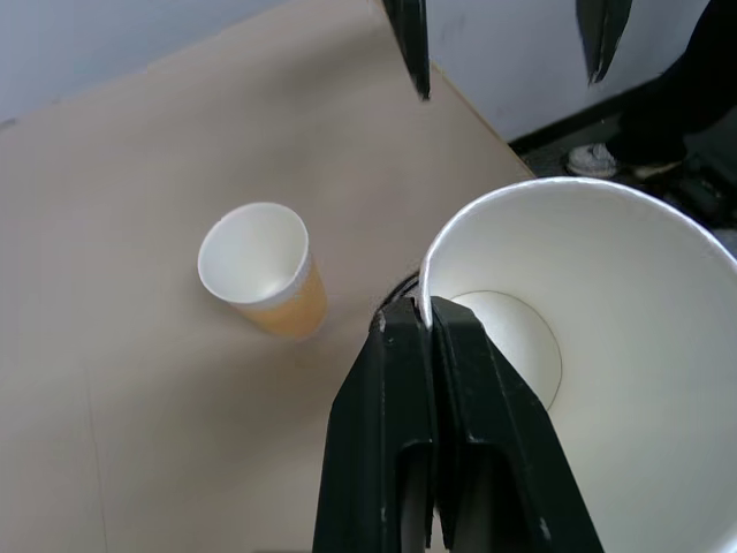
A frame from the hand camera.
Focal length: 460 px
How broad is the paper cup at pixel (255,262)? I need it in cm. Leave out the unit.
=> 6.6
What is the longest measurement of the paper cup at pixel (255,262)? I need it in cm. Leave out the unit.
=> 9.4
Tell me the distance from the camera to the paper cup at pixel (255,262). I need it in cm. Leave out the unit.
=> 30.0
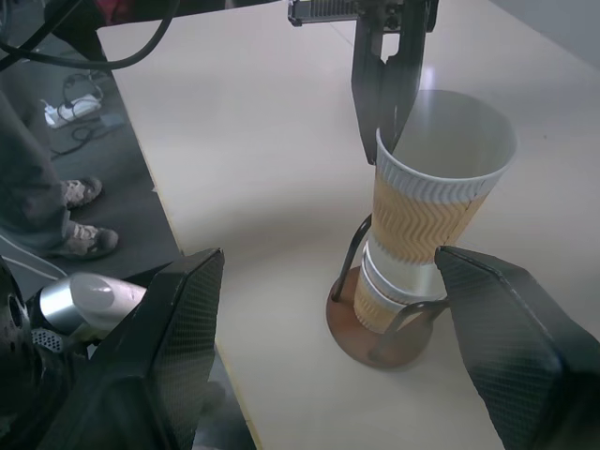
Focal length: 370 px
How broad is the top paper cup? I need it in cm. Leave out the unit.
=> 6.4
What is the longest measurement of the top paper cup? I need it in cm. Leave out the unit.
=> 9.9
Tell me the distance from the camera to the top paper cup. I need it in cm. Leave out the unit.
=> 17.0
